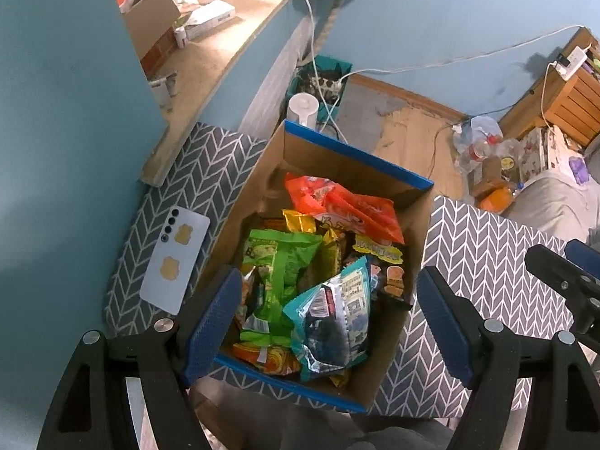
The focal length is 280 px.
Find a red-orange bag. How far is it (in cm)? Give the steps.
Pixel: (323, 198)
Opposite edges: (286, 188), (399, 226)
Apparent span = √((399 - 286)² + (226 - 188)²) = 119 px
Real span ≈ 13.4 cm
Distance = focal length × real span / apparent span = 280 × 13.4 / 119 = 31.5 cm
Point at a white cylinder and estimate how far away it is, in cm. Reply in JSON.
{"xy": [302, 109], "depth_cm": 105.3}
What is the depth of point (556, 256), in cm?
11.6
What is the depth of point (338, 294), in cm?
23.8
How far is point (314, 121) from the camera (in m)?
1.123
